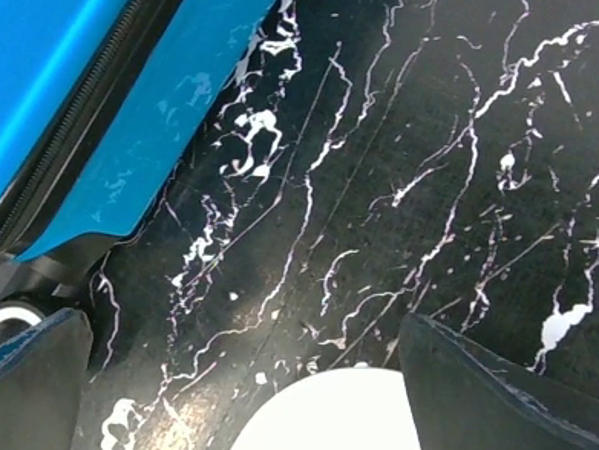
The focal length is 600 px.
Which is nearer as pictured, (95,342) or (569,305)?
(569,305)

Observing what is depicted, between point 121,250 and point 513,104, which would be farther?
point 121,250

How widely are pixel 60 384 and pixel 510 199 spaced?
24.9cm

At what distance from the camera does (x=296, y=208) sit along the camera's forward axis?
13.38 inches

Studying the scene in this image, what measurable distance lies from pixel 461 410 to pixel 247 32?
278mm

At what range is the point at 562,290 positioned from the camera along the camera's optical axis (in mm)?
299

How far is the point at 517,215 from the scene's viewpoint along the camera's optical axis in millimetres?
310

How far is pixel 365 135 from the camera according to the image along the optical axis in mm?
336

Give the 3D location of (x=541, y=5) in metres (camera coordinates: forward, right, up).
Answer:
(0.322, 0.123, 0.112)

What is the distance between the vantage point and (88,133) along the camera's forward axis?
0.835ft

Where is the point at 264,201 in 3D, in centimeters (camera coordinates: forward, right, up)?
(34.6, -2.1, 1.3)

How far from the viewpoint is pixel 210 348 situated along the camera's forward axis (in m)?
0.341

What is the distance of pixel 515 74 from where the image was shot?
1.049ft

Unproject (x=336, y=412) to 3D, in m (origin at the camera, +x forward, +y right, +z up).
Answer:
(0.242, 0.015, -0.076)

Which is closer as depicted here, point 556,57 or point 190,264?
point 556,57

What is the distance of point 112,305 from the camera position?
361mm

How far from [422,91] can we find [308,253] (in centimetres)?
10.6

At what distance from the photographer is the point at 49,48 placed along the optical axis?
8.95 inches

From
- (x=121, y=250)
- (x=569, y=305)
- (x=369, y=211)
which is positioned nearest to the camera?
(x=569, y=305)

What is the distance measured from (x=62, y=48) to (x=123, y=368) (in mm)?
199

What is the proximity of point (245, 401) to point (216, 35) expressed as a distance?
20.0 cm

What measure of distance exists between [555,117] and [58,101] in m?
0.236

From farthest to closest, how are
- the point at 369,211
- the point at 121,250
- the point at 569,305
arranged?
the point at 121,250
the point at 369,211
the point at 569,305
